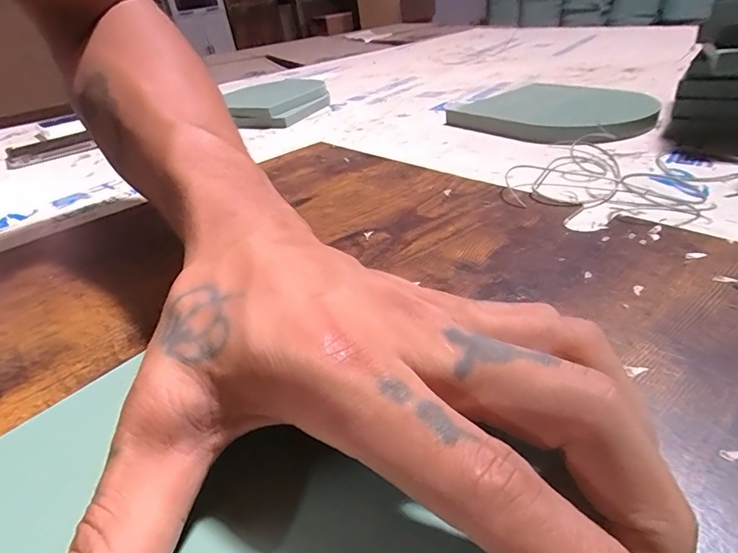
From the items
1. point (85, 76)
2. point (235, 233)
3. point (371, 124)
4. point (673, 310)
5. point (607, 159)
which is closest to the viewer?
point (235, 233)

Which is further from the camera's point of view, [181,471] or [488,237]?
[488,237]

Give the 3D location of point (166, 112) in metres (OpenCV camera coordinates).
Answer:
(-0.098, -0.079, 0.210)

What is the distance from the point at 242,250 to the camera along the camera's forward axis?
5.55 inches

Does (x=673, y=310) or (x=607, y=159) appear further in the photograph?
(x=607, y=159)

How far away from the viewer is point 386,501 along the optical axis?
11.5 cm

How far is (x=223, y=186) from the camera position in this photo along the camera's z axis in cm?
17.2

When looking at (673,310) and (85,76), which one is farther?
(85,76)

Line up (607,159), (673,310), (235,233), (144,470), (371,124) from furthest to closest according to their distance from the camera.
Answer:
(371,124) > (607,159) > (673,310) > (235,233) > (144,470)

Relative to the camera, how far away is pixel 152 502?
3.94 inches

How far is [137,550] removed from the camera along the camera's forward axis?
0.306 feet

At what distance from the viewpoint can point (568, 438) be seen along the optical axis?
9.4cm

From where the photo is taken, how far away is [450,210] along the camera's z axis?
0.288 metres

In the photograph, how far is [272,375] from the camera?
99mm

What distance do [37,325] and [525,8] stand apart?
1.390 meters

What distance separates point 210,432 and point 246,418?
0.011 meters

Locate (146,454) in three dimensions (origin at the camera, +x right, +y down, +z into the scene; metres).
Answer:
(-0.054, 0.043, 0.106)

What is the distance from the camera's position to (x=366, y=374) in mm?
96

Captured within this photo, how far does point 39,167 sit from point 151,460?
531 mm

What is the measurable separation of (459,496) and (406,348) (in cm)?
3.5

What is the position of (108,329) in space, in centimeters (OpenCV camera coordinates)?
(-13.1, 2.7, 21.9)

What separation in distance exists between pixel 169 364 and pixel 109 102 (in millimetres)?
184

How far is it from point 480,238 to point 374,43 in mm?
1552
